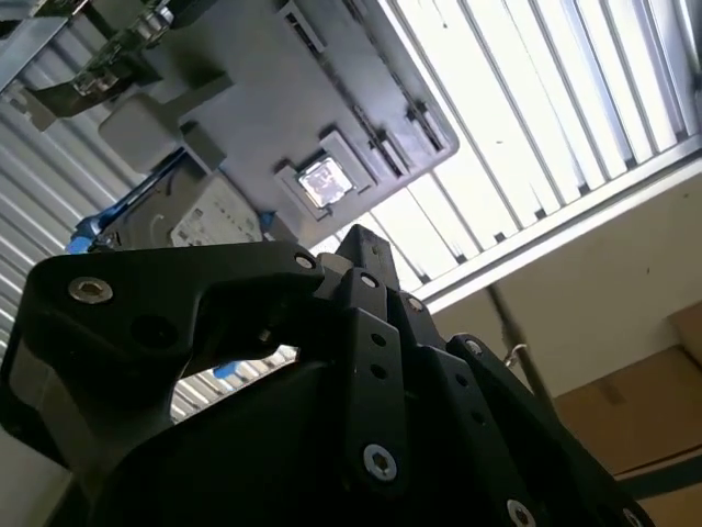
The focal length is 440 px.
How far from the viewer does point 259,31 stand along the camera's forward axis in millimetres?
303

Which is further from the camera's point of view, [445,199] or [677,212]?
[677,212]

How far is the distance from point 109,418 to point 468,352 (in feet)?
0.263

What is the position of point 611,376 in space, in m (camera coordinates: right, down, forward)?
(0.990, 0.429, 1.629)

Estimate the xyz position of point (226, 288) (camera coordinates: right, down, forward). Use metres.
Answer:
(-0.026, 0.005, 0.091)

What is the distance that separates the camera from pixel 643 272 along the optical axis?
1338 mm

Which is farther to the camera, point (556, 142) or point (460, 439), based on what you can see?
point (556, 142)

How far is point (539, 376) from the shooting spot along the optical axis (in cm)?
51.4

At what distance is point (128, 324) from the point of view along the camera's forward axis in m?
0.069

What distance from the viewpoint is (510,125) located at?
0.343 m

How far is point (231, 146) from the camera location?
0.347m

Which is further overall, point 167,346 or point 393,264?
point 393,264

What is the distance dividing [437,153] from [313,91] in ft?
0.353

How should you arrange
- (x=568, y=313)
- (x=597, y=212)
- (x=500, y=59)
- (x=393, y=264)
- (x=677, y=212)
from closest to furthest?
(x=393, y=264) → (x=500, y=59) → (x=597, y=212) → (x=677, y=212) → (x=568, y=313)

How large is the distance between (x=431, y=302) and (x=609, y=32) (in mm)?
262

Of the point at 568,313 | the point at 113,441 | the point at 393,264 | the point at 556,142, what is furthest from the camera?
the point at 568,313

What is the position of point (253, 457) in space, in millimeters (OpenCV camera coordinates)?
(-14, 28, 63)

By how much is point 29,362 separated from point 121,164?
1.119ft

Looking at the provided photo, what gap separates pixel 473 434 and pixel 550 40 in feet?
1.073

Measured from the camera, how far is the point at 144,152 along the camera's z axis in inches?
8.31

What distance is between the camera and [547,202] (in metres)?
0.377

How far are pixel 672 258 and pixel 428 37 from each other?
137.1 cm

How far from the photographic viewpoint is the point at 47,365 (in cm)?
6.7
